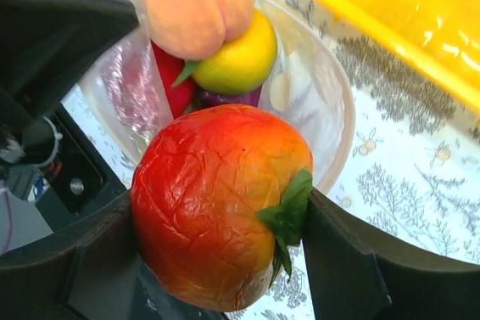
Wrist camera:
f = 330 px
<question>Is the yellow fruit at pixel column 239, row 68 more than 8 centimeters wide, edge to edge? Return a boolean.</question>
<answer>false</answer>
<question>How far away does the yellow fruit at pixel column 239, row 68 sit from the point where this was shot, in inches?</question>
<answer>8.4 inches</answer>
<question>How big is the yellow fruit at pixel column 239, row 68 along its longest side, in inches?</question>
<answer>2.3 inches</answer>
